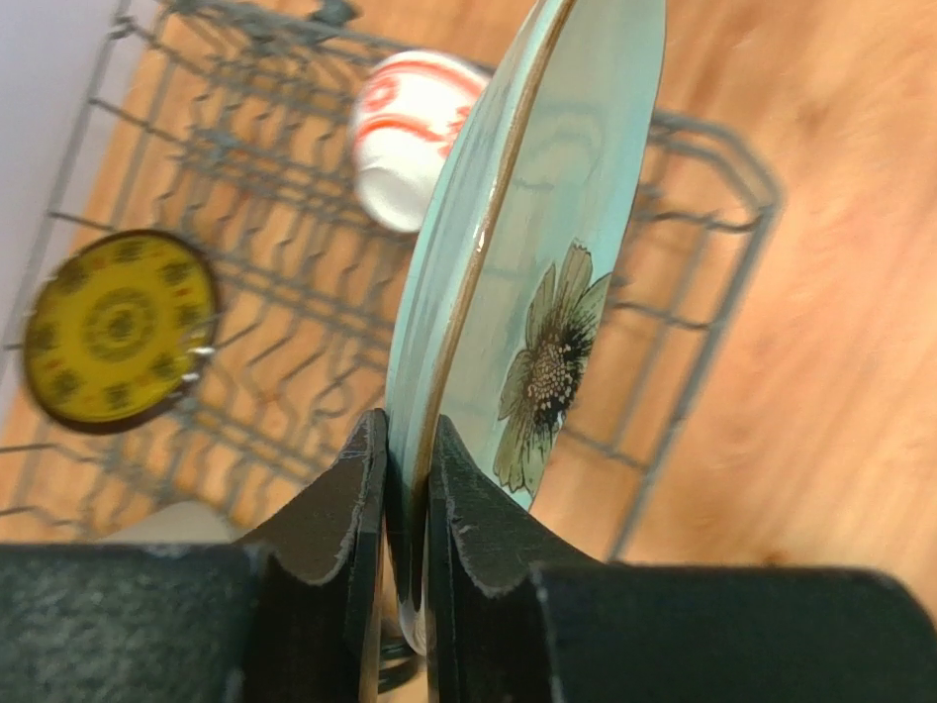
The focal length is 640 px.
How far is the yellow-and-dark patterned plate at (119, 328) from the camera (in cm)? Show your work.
Real size ≈ 14.8 cm
Edge pixels: (57, 420), (180, 238)
Size in pixels = √((180 − 57)² + (420 − 238)²) = 220 px
Depth = focal length × real size ÷ size in pixels = 640 × 14.8 ÷ 220 = 43.1 cm
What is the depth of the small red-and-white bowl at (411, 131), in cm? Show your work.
Real size ≈ 9.6 cm
Edge pixels: (365, 211), (440, 52)
Size in pixels = √((440 − 365)² + (211 − 52)²) = 176 px
Depth = focal length × real size ÷ size in pixels = 640 × 9.6 ÷ 176 = 34.9 cm
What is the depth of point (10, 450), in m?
0.56
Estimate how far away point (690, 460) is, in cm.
39.4
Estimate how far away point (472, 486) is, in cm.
10.0
